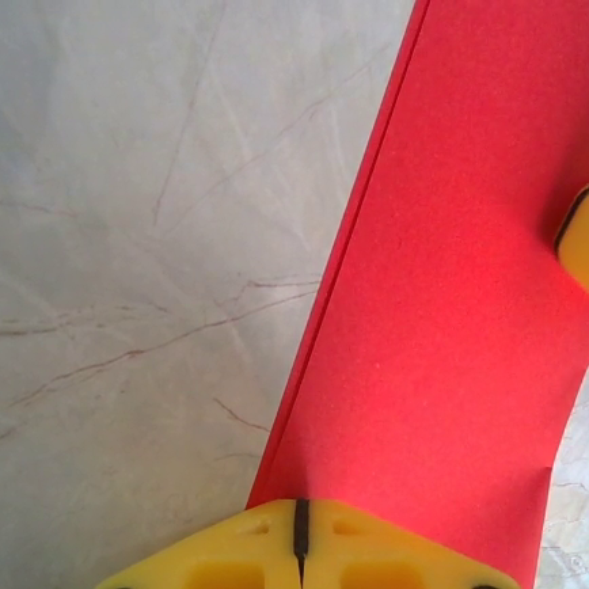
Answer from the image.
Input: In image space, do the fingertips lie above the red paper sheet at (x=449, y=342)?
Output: no
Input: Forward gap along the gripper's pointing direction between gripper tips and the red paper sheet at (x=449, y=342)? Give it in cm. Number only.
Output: 2.0
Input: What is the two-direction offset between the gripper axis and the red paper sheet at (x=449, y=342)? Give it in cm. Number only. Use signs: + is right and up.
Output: [2.8, 2.6]
